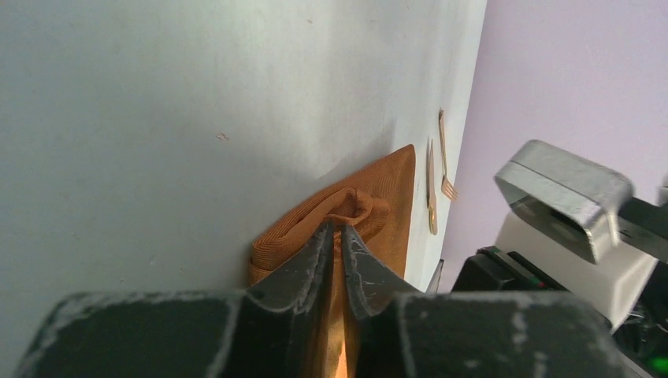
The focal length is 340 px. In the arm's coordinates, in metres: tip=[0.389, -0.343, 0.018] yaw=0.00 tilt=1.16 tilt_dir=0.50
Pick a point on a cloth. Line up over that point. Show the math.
Cloth: at (352, 206)
Spot straight below the gripper: (316, 226)
Gap right in the image ≈ 0.022 m
Gap up in the image ≈ 0.001 m
Image right, in the arm's axes = (cos(yaw), sin(yaw)) = (cos(0.00), sin(0.00)) = (1.000, 0.000)
Image up, in the arm's axes = (-sin(yaw), cos(yaw)) = (0.000, 1.000)
Move = gap right * image right + gap up * image up = 0.022 * (1.000, 0.000) + 0.001 * (0.000, 1.000) = (0.022, 0.001) m
Target = tip + move = (0.389, -0.343) + (0.022, 0.001) = (0.411, -0.342) m
Distance to move = sqrt(0.022^2 + 0.001^2) = 0.022 m
Already lined up (within 0.02 m)? 0.022 >= 0.02, so no
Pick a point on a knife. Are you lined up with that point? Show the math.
Knife: at (432, 188)
Spot straight below the gripper: (316, 226)
Gap right in the image ≈ 0.258 m
Gap up in the image ≈ -0.084 m (measured parallel to the ground, though from here the point appears above the landing spot)
Image right, in the arm's axes = (cos(yaw), sin(yaw)) = (cos(0.00), sin(0.00)) = (1.000, 0.000)
Image up, in the arm's axes = (-sin(yaw), cos(yaw)) = (0.000, 1.000)
Move = gap right * image right + gap up * image up = 0.258 * (1.000, 0.000) + (-0.084) * (0.000, 1.000) = (0.258, -0.084) m
Target = tip + move = (0.389, -0.343) + (0.258, -0.084) = (0.647, -0.427) m
Distance to move = sqrt(0.258^2 + (-0.084)^2) = 0.271 m
Lined up (within 0.02 m)? 0.271 >= 0.02, so no
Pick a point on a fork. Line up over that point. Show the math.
Fork: at (444, 157)
Spot straight below the gripper: (316, 226)
Gap right in the image ≈ 0.319 m
Gap up in the image ≈ -0.065 m (measured parallel to the ground, though from here the point appears above the landing spot)
Image right, in the arm's axes = (cos(yaw), sin(yaw)) = (cos(0.00), sin(0.00)) = (1.000, 0.000)
Image up, in the arm's axes = (-sin(yaw), cos(yaw)) = (0.000, 1.000)
Move = gap right * image right + gap up * image up = 0.319 * (1.000, 0.000) + (-0.065) * (0.000, 1.000) = (0.319, -0.065) m
Target = tip + move = (0.389, -0.343) + (0.319, -0.065) = (0.708, -0.408) m
Distance to move = sqrt(0.319^2 + (-0.065)^2) = 0.326 m
Already lined up (within 0.02 m)? 0.326 >= 0.02, so no
